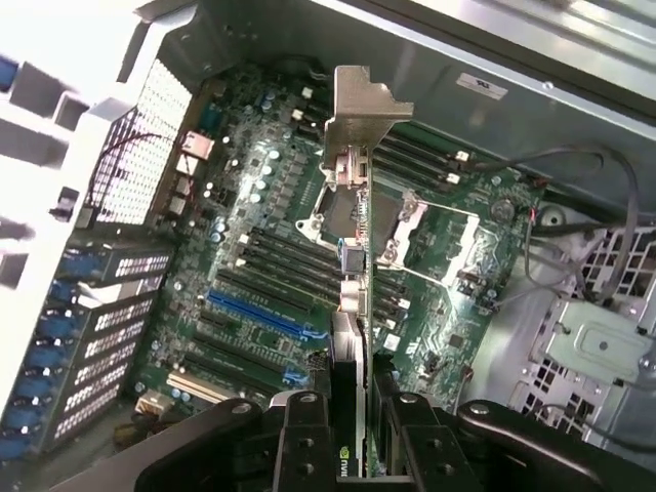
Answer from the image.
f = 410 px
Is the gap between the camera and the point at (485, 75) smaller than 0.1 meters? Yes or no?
No.
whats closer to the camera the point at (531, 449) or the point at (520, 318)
point at (531, 449)
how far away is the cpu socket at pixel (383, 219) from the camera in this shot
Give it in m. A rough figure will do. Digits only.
0.36
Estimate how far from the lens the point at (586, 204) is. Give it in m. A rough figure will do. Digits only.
0.37
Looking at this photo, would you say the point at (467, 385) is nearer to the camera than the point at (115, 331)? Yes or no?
No.
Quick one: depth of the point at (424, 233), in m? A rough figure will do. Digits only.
0.36
